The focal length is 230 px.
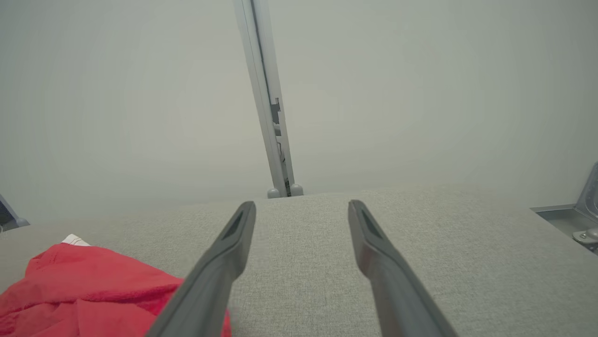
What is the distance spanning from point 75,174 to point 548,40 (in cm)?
137.6

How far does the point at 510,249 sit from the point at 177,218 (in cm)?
47.2

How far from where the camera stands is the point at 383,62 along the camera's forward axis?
56.2 cm

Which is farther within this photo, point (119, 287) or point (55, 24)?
point (55, 24)

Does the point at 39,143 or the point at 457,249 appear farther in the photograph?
the point at 39,143

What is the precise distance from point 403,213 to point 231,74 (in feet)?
1.707

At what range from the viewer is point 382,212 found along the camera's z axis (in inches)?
13.32

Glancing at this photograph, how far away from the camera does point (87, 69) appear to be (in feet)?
1.904

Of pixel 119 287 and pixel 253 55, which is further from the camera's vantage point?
pixel 253 55

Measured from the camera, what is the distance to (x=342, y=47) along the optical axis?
1.809 feet

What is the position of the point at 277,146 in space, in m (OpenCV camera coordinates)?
(-0.059, -0.122, 0.679)

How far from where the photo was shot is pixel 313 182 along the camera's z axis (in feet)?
2.396

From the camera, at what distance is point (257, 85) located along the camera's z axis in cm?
59.6

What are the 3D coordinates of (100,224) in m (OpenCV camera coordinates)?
(-0.366, 0.068, 0.420)

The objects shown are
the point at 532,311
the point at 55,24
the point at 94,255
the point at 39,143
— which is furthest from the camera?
the point at 39,143

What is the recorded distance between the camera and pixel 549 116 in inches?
23.40

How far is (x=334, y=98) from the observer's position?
607mm

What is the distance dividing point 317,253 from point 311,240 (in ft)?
0.088

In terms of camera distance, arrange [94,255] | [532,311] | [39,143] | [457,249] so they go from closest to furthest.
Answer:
[532,311] → [457,249] → [94,255] → [39,143]

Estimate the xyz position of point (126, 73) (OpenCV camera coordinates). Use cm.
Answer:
(-44.2, -29.5, 58.5)

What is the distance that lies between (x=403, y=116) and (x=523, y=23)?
0.331 meters

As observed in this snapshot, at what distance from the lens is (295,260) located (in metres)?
0.266

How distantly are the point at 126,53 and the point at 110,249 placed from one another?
50.9 cm
